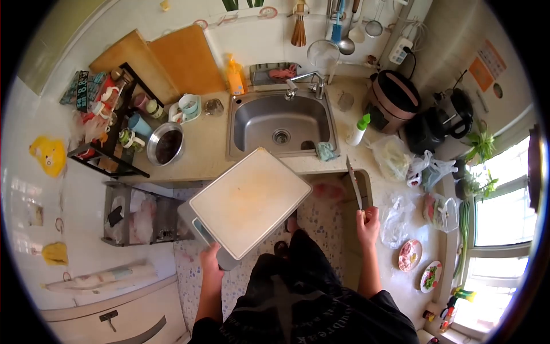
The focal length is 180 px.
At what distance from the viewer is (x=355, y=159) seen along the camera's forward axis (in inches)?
31.65

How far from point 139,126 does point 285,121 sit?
89.2cm

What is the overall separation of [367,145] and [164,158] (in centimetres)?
107.4

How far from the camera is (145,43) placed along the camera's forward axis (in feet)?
1.745

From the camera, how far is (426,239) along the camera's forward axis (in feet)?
2.134

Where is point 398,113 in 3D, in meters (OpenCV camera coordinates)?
(0.591, -0.255, 0.631)

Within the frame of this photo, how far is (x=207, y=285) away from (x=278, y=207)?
352 millimetres

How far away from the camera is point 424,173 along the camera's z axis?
702 mm

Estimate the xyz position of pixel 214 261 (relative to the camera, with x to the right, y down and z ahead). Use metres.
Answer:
(-0.168, 0.281, 0.462)

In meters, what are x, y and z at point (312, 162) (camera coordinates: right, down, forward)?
(0.199, -0.025, 0.811)

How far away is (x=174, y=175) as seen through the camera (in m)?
0.874

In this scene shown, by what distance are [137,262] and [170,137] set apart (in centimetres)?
87.2

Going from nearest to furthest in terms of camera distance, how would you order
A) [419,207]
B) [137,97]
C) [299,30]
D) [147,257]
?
[299,30], [419,207], [137,97], [147,257]

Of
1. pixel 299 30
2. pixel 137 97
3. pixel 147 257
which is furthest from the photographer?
pixel 147 257

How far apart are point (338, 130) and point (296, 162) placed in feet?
0.925

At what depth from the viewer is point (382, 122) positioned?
735 millimetres

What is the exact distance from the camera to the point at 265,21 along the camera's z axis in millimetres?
558

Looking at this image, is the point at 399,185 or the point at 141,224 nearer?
the point at 399,185

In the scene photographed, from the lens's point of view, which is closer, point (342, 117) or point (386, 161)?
point (386, 161)

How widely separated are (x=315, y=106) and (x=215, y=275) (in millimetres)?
974

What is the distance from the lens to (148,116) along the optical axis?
0.935 meters

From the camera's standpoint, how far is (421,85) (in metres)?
0.574
